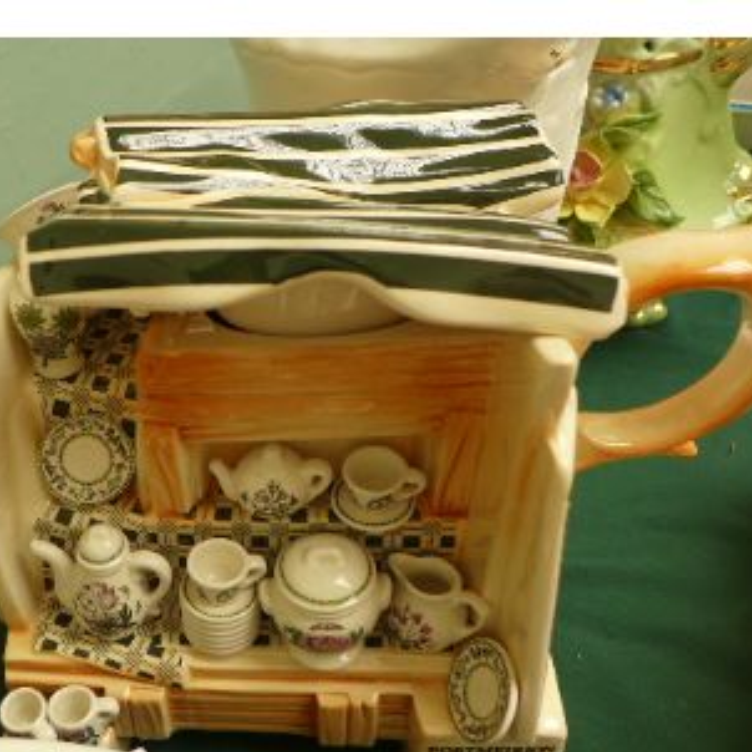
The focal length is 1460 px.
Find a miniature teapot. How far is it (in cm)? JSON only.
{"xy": [108, 581], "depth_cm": 36.5}
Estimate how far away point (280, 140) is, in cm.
34.5
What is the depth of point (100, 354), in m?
0.365
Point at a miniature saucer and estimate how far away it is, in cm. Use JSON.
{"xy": [481, 690], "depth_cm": 36.2}
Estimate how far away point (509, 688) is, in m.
0.353
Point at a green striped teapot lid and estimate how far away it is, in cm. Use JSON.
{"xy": [327, 217], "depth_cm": 31.0}
